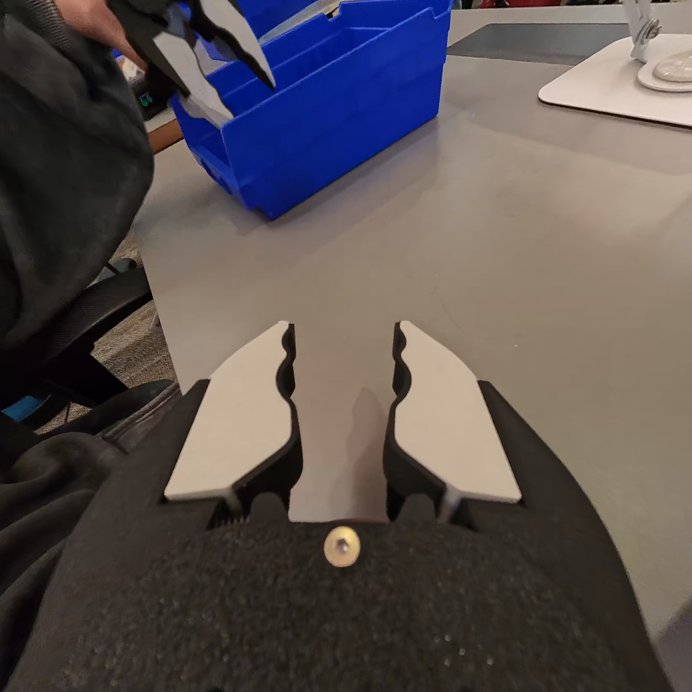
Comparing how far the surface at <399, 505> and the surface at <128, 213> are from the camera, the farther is the surface at <128, 213>.
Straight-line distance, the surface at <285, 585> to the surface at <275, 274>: 28 cm.
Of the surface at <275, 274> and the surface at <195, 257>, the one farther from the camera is the surface at <195, 257>.
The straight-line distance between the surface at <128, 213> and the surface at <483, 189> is 43 cm.
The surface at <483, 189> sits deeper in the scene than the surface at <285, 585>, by 24 cm.
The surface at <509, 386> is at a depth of 18 cm.
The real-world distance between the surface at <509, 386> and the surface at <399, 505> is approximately 10 cm.
